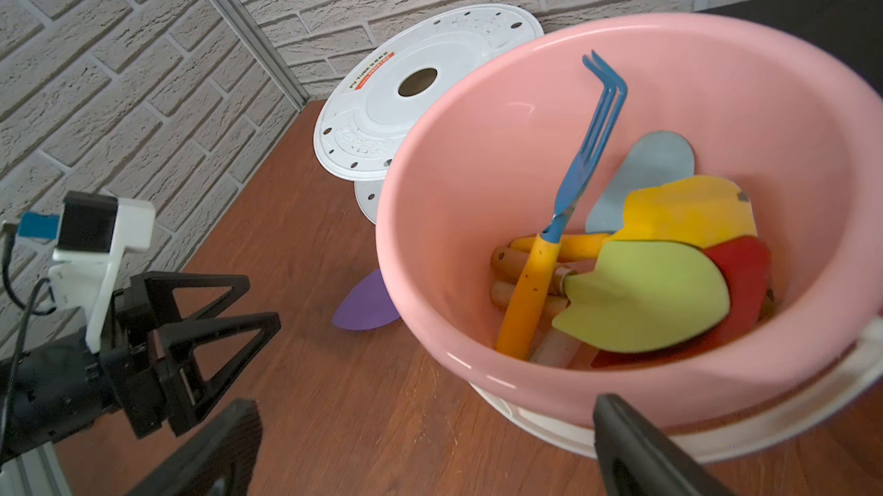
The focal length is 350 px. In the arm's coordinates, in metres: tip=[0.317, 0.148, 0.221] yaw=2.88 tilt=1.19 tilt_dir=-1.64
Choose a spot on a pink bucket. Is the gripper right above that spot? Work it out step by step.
Pink bucket: at (783, 123)
Spot straight below the gripper: (557, 482)
Gap right in the picture ~ 0.149 m
Gap up in the picture ~ 0.112 m
Picture right, in the arm's axes = (cos(yaw), sin(yaw)) = (cos(2.88), sin(2.88)) = (-0.966, 0.259)
Picture up, in the arm's axes = (-sin(yaw), cos(yaw)) = (-0.259, -0.966)
Move = gap right * picture right + gap up * picture up = 0.149 * (-0.966, 0.259) + 0.112 * (-0.259, -0.966) = (-0.173, -0.070) m
Target = tip + move = (0.317, 0.148) + (-0.173, -0.070) = (0.144, 0.078) m
Distance to move = sqrt((-0.173)**2 + (-0.070)**2) = 0.187 m
Lined up (within 0.02 m)? 0.187 >= 0.02, so no
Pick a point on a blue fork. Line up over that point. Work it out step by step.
Blue fork: at (525, 307)
Spot straight below the gripper: (557, 482)
Gap right in the picture ~ 0.009 m (measured in the arm's xy plane; from this camera angle, the point appears left of the landing spot)
Gap up in the picture ~ 0.091 m
Picture right, in the arm's axes = (cos(yaw), sin(yaw)) = (cos(2.88), sin(2.88)) = (-0.966, 0.259)
Picture up, in the arm's axes = (-sin(yaw), cos(yaw)) = (-0.259, -0.966)
Move = gap right * picture right + gap up * picture up = 0.009 * (-0.966, 0.259) + 0.091 * (-0.259, -0.966) = (-0.032, -0.086) m
Target = tip + move = (0.317, 0.148) + (-0.032, -0.086) = (0.285, 0.062) m
Distance to move = sqrt((-0.032)**2 + (-0.086)**2) = 0.092 m
Lined up before the move (within 0.02 m)? 0.092 >= 0.02, so no
